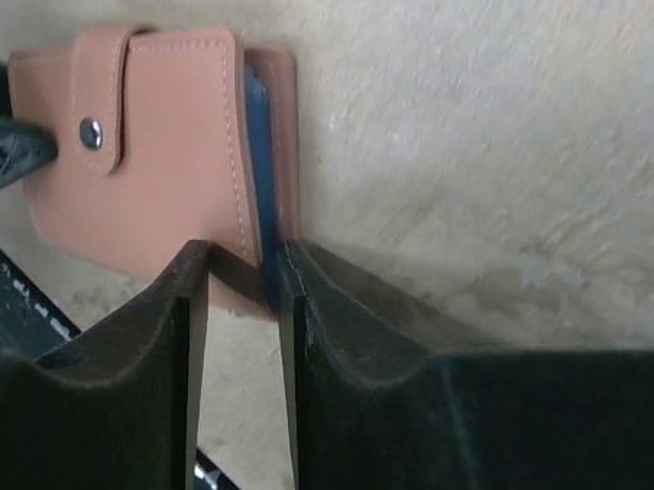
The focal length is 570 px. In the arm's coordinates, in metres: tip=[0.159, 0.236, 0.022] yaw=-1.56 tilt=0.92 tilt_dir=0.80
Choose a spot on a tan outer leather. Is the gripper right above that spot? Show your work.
Tan outer leather: at (177, 188)
Spot straight below the gripper: (242, 250)
Offset right in the image ≈ -0.017 m
Offset up in the image ≈ 0.014 m
Image right, in the arm's axes = (cos(yaw), sin(yaw)) = (cos(-1.56), sin(-1.56)) = (0.011, -1.000)
Image up, in the arm's axes = (-sin(yaw), cos(yaw)) = (1.000, 0.011)
Move = offset right × image right + offset up × image up = -0.017 × (0.011, -1.000) + 0.014 × (1.000, 0.011) = (0.014, 0.017) m
Target = tip + move = (0.159, 0.236) + (0.014, 0.017) = (0.173, 0.253) m
Distance to move = √(0.014² + 0.017²) = 0.022 m
Lined up (within 0.02 m)? 0.022 ≥ 0.02, so no
